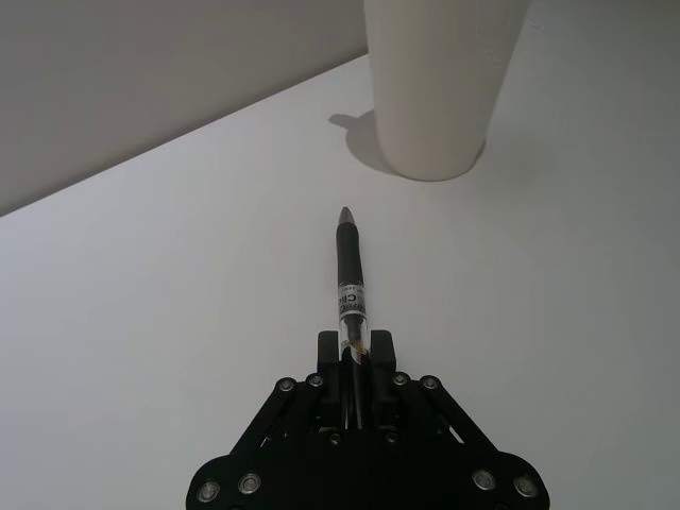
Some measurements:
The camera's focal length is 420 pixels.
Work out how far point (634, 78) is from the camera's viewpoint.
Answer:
The depth is 333 mm.
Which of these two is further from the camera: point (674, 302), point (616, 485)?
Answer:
The more distant is point (674, 302).
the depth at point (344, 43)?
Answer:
I'd say 373 mm.
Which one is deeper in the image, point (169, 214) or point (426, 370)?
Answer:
Point (169, 214).
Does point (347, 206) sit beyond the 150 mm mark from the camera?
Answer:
Yes
